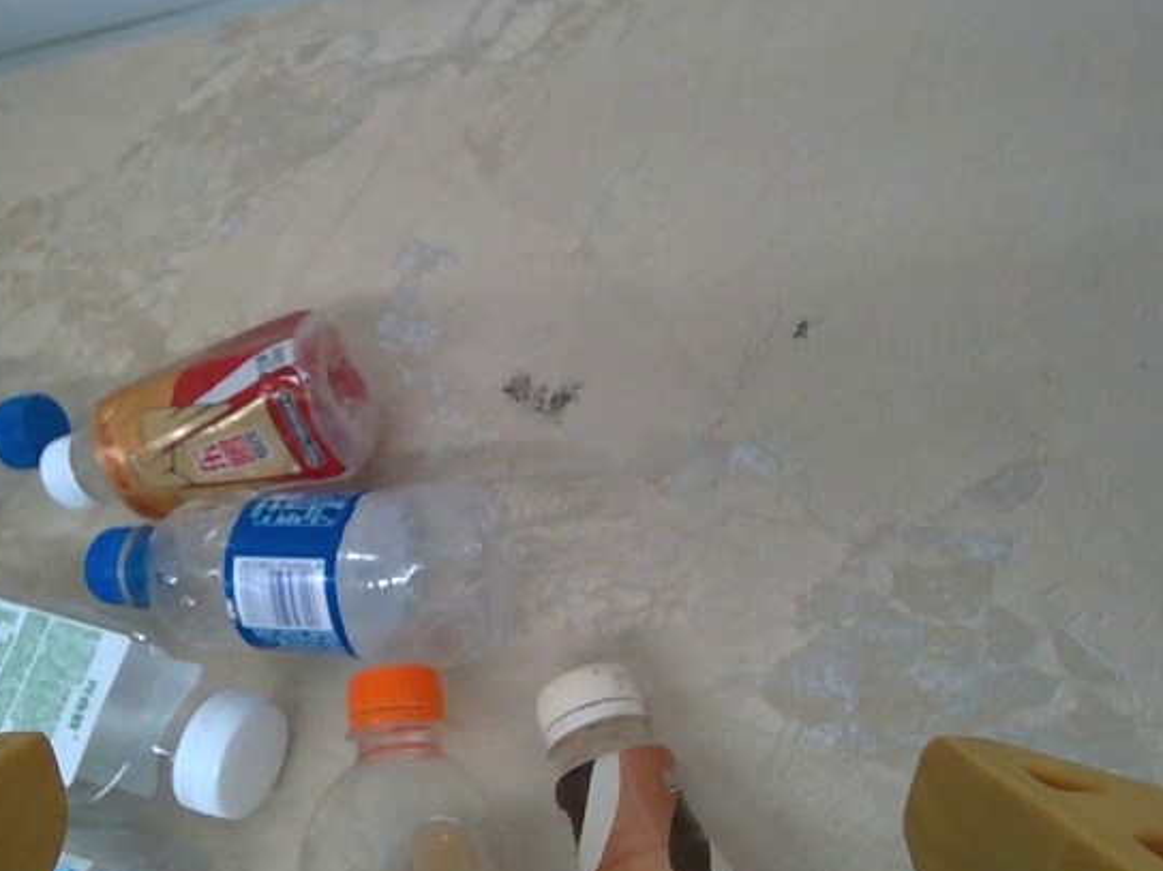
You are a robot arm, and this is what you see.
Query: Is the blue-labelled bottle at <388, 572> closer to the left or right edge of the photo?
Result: left
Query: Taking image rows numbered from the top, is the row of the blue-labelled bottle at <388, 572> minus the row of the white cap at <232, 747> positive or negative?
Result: negative
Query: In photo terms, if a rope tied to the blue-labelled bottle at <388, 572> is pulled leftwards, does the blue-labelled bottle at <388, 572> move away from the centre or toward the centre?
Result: away from the centre
